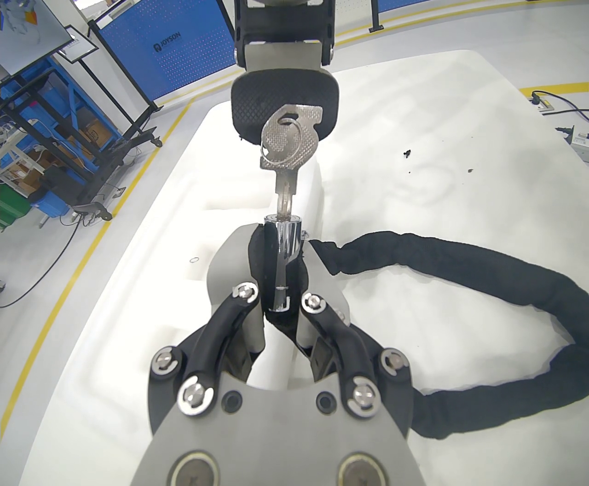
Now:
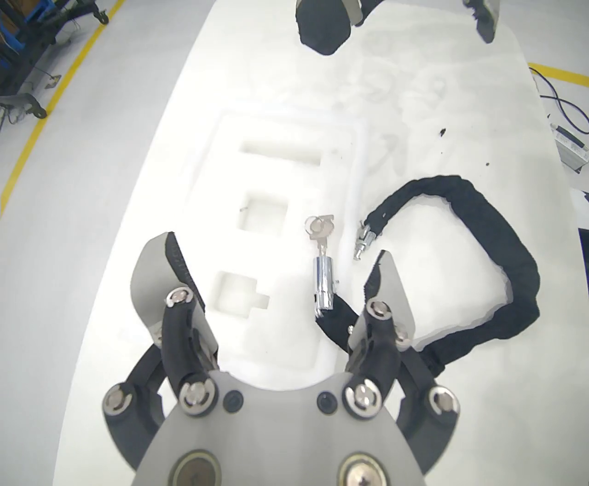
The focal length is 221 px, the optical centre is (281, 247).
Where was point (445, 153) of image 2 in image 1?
[412, 171]
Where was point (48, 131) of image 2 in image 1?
[111, 230]
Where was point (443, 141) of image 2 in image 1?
[409, 161]
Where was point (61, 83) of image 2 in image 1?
[125, 192]
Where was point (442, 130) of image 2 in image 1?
[407, 152]
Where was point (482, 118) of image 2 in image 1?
[453, 130]
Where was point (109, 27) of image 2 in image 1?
[162, 149]
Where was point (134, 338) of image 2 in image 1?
[83, 401]
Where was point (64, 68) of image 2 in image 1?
[128, 182]
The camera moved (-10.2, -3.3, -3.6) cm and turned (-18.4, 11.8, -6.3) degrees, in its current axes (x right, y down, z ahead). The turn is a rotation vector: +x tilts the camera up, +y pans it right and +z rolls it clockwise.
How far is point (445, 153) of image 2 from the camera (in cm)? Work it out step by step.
Match in image 1: (412, 171)
Lens distortion: too large to triangulate
Depth by eye ≈ 29.0 cm
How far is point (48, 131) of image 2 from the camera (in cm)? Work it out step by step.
Match in image 1: (111, 230)
Lens distortion: too large to triangulate
Depth by eye ≈ 124.7 cm
